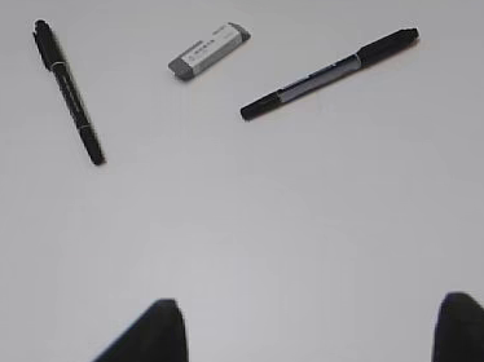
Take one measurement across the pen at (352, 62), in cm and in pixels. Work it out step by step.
Physical size ≈ 13.8 cm
Opposite edges: (241, 115), (418, 32)
Size in pixels = √((418 − 241)² + (115 − 32)²) = 195 px
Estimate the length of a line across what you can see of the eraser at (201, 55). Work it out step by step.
Physical size ≈ 6.1 cm
Opposite edges: (173, 75), (242, 27)
Size in pixels = √((242 − 173)² + (75 − 27)²) = 84 px
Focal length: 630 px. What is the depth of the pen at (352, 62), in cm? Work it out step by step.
Depth = focal length × physical size / size in pixels = 630 × 13.8 / 195 = 44.6 cm
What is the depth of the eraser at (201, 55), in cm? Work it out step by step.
Depth = focal length × physical size / size in pixels = 630 × 6.1 / 84 = 45.8 cm
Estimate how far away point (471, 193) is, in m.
0.386
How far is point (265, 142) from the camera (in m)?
0.412
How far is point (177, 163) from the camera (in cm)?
40.8
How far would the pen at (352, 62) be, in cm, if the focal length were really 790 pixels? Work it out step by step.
Depth = focal length × physical size / size in pixels = 790 × 13.8 / 195 = 55.9 cm
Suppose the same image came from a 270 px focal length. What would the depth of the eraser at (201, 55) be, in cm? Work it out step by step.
Depth = focal length × physical size / size in pixels = 270 × 6.1 / 84 = 19.6 cm
